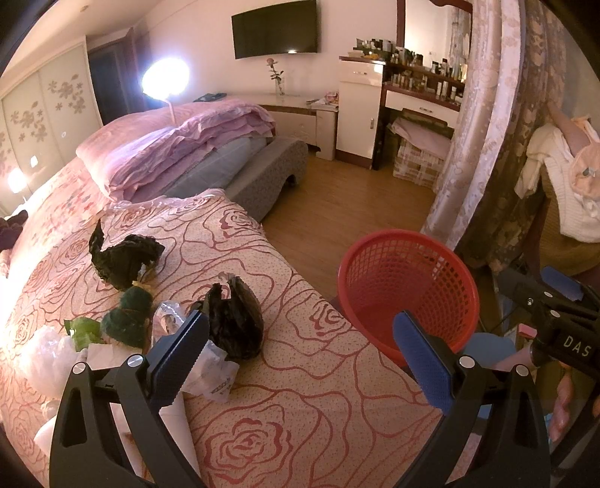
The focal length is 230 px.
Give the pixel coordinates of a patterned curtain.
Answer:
[499,131]

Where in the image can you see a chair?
[554,244]

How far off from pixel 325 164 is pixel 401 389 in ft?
5.308

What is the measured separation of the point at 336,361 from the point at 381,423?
68mm

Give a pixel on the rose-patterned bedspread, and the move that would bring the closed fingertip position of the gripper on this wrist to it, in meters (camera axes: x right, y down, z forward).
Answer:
(300,394), offset (0.001, 0.078, 0.025)

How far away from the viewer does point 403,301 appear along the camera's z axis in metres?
0.406

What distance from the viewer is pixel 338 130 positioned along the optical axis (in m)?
1.461

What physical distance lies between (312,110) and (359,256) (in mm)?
1502

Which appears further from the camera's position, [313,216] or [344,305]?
[313,216]

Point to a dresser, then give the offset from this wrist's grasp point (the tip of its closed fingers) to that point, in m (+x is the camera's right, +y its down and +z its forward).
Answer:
[360,109], offset (0.394, -0.942, 1.130)

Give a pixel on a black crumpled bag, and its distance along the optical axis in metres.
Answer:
[236,319], 0.166 metres

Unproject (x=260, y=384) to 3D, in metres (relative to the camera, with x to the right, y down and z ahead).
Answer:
(-0.032, 0.107, 0.161)

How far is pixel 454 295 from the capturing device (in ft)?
0.977

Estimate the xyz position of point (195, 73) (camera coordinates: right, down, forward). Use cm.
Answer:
(-132.0, -223.0, 207.1)

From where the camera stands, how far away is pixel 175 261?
0.246 metres

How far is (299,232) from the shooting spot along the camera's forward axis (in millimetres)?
1145

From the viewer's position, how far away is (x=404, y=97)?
1059 mm

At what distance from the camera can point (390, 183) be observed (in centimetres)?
143.9

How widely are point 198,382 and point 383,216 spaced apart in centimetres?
124.5

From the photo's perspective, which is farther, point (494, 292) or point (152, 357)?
point (494, 292)

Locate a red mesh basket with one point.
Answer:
(409, 289)

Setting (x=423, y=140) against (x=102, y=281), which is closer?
(x=102, y=281)

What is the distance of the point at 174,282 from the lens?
0.226 meters
